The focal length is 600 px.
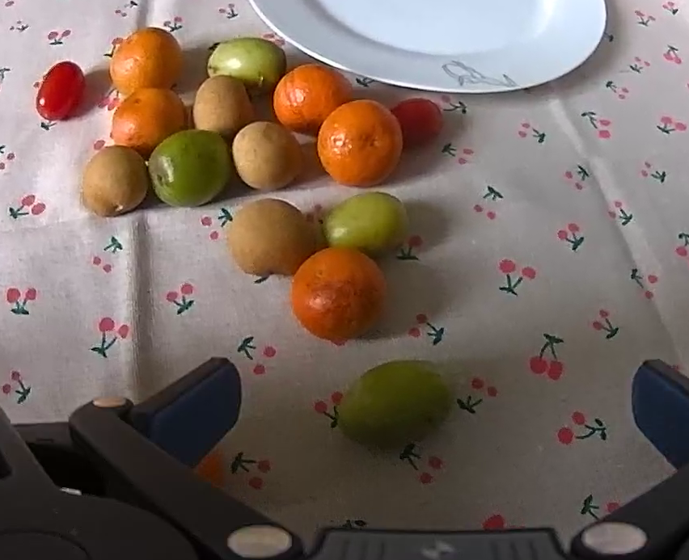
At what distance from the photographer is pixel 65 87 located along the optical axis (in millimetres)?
249

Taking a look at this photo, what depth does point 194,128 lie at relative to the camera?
9.63 inches

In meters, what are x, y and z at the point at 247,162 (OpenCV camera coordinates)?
(-0.038, -0.044, 0.224)

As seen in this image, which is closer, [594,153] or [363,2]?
[594,153]

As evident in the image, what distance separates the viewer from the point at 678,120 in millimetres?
268

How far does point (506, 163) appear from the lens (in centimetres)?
25.1

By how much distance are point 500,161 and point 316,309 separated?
11.4 cm

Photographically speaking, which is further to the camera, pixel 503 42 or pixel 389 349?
pixel 503 42

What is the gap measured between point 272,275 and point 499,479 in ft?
0.356

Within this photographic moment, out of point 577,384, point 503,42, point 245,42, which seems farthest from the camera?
point 503,42

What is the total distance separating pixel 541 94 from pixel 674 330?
13.4cm

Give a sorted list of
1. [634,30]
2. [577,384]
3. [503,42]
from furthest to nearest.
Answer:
[634,30] > [503,42] > [577,384]

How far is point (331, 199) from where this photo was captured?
23.7 cm

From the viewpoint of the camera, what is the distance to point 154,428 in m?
0.101

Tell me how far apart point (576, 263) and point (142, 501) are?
0.655 ft

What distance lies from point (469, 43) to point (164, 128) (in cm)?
15.8

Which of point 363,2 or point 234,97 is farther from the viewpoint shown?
point 363,2

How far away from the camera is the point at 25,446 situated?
0.076 m

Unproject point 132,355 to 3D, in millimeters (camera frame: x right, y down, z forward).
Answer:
(-76, 28, 204)

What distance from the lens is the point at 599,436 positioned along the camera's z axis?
0.632 feet

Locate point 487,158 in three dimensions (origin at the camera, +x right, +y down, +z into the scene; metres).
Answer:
(0.061, -0.052, 0.252)

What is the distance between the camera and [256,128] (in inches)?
8.86

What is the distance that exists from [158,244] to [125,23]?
0.144m
